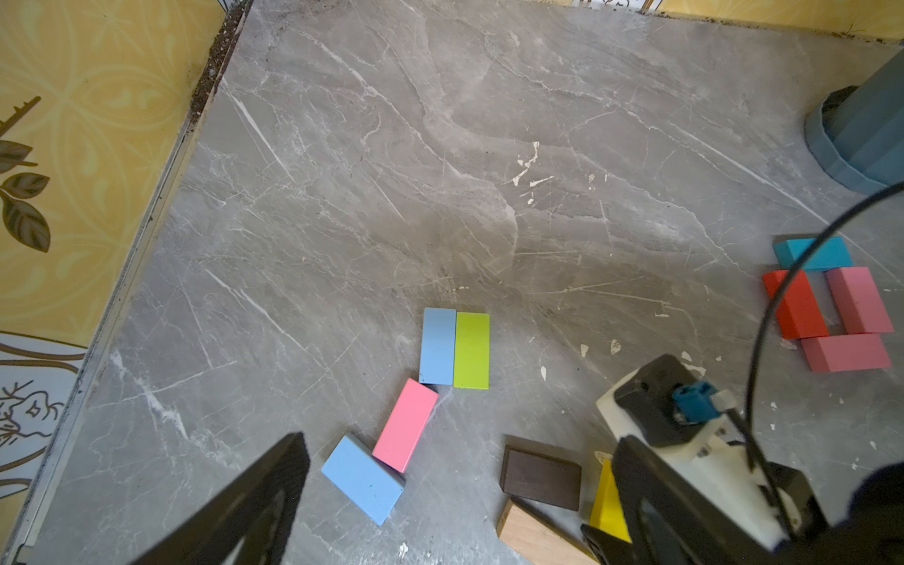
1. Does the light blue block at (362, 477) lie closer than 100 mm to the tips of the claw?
No
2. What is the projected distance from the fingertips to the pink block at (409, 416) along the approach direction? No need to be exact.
Around 116 mm
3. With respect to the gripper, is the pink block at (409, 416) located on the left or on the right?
Left
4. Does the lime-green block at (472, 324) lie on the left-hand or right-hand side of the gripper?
Right
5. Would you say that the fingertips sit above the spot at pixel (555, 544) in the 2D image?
Yes
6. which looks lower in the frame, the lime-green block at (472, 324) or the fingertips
The fingertips
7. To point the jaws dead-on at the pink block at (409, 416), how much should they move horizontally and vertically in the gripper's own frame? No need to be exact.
36 mm to the left and 124 mm down
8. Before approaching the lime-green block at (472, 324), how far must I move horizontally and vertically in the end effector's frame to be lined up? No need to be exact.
16 mm to the right and 76 mm down
